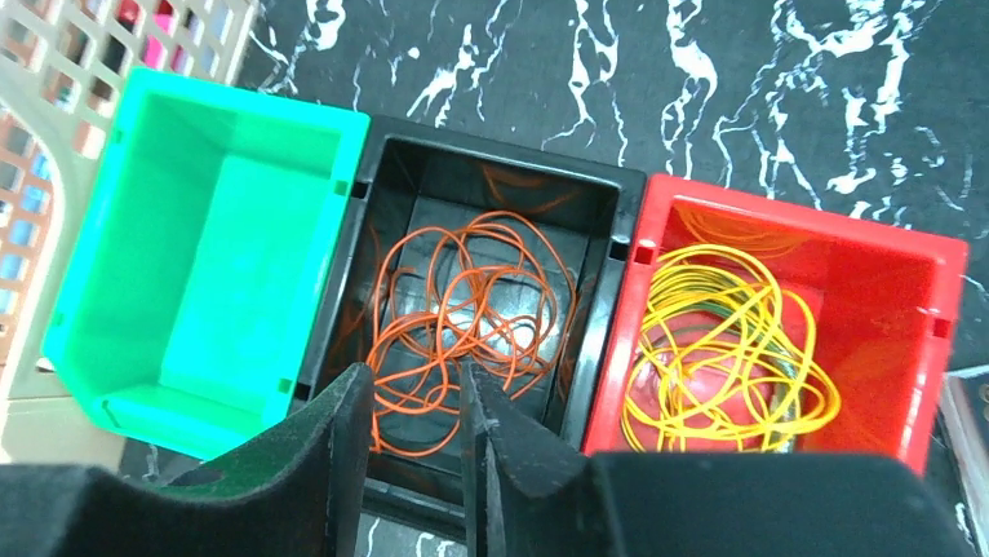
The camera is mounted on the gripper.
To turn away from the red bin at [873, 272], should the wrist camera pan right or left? left
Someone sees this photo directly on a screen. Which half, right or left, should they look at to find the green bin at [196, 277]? left
